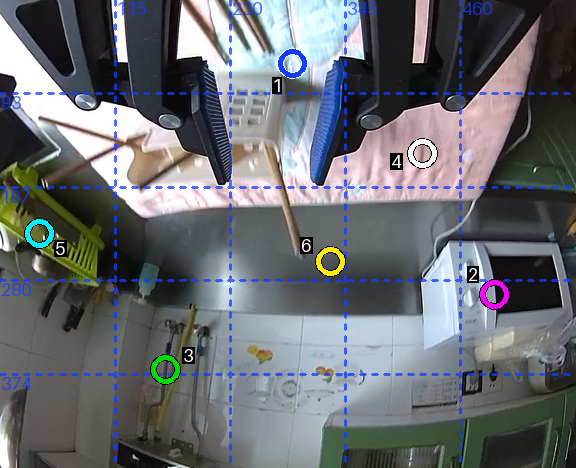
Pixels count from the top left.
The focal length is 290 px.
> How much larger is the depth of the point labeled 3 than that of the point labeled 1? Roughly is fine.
655 mm
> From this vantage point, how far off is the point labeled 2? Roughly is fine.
559 mm
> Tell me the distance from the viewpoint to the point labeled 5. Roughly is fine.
538 mm
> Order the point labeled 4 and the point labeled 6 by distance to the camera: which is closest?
the point labeled 4
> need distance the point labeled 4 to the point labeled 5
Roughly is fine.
876 mm
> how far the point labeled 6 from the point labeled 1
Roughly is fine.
634 mm
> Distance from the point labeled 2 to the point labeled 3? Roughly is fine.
1144 mm
